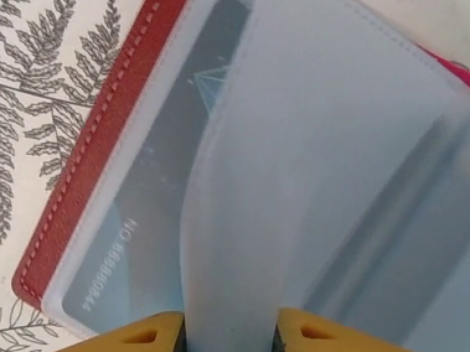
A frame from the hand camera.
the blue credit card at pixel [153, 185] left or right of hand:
left
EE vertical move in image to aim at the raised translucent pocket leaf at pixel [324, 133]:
up
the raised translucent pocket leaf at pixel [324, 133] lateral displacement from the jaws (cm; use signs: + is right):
2
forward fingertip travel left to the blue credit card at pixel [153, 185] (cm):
4
